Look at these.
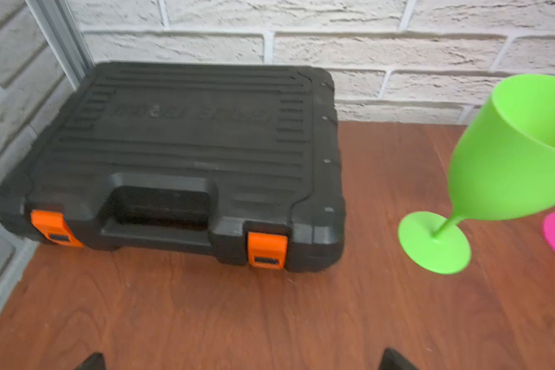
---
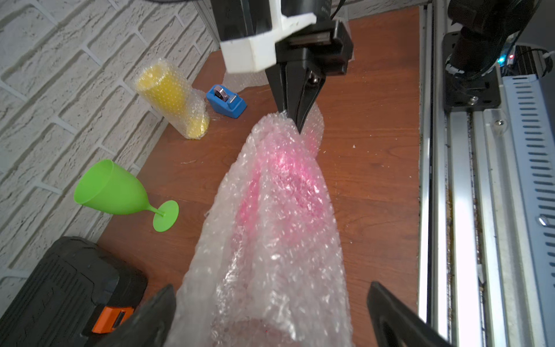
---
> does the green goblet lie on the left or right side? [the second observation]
Left
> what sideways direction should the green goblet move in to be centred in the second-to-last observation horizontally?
Left
